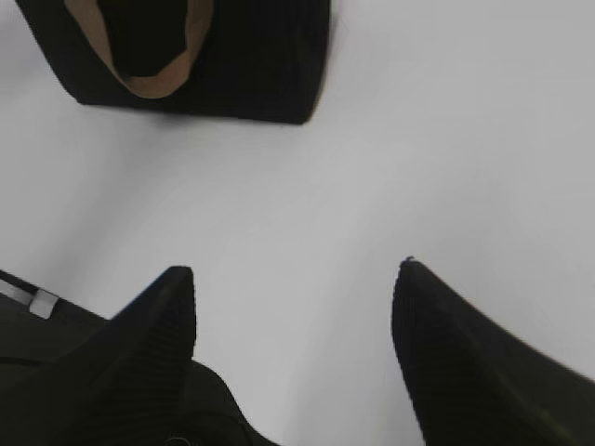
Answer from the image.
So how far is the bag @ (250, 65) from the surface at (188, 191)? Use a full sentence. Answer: The distance separating the bag @ (250, 65) and the surface at (188, 191) is roughly 12cm.
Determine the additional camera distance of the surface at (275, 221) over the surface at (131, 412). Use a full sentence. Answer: In this image, the surface at (275, 221) is behind the surface at (131, 412) by roughly 31cm.
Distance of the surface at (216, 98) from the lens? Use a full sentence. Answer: The distance from the camera to the surface at (216, 98) is 42cm.
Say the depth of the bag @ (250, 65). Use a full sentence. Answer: From the viewpoint of this photo, the bag @ (250, 65) is 38cm away.
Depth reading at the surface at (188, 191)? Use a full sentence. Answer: The surface at (188, 191) sits 41cm from the camera.
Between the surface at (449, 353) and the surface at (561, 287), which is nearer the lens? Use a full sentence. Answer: Comparing how far the surface at (561, 287) and the surface at (449, 353) are from the camera, the nearer is the surface at (449, 353).
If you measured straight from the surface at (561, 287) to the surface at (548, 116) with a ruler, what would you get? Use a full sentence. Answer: The distance of the surface at (561, 287) from the surface at (548, 116) is about 17cm.
